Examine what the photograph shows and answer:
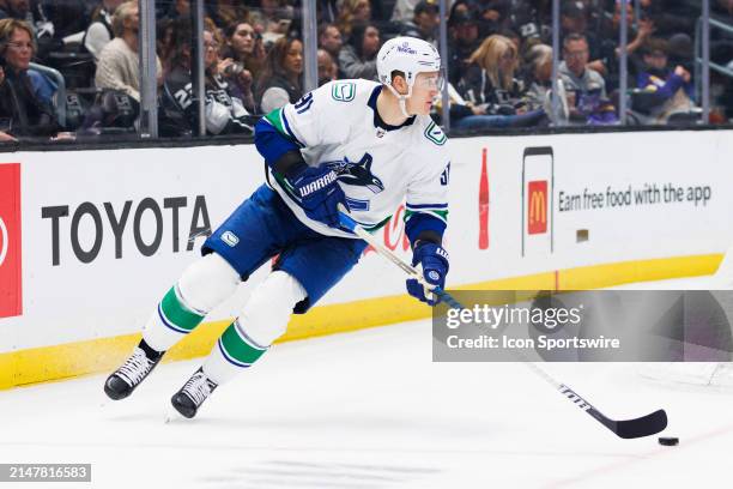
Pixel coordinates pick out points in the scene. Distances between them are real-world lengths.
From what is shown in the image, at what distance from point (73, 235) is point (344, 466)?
3290 mm

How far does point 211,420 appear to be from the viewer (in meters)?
9.98

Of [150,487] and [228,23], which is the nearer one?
[150,487]

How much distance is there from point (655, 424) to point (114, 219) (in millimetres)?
3492

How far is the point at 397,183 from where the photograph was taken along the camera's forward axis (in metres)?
9.97

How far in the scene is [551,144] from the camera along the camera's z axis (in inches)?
666

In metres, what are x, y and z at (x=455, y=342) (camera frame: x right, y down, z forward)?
(0.35, 0.38, 12.23)

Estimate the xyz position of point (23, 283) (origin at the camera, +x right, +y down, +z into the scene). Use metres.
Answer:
(-1.22, 0.14, 11.21)

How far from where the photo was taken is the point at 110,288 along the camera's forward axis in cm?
1202

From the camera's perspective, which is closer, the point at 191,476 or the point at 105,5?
the point at 191,476

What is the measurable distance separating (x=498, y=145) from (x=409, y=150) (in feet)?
20.6

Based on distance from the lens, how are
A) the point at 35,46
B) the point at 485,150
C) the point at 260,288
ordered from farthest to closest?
the point at 485,150 > the point at 35,46 > the point at 260,288

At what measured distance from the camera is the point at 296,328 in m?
13.9

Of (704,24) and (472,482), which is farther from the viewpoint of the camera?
(704,24)

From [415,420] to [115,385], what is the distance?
1046 mm

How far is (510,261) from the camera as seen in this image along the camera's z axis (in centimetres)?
1636

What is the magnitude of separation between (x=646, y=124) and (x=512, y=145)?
2579mm

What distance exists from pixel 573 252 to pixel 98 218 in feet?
19.3

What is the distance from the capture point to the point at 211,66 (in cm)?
1342

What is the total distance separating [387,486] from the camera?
26.5 ft

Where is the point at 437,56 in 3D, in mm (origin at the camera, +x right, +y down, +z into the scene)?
(221, -581, 9773)

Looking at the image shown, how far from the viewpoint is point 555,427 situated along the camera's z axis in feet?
32.1

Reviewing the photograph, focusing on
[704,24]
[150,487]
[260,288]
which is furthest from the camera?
[704,24]
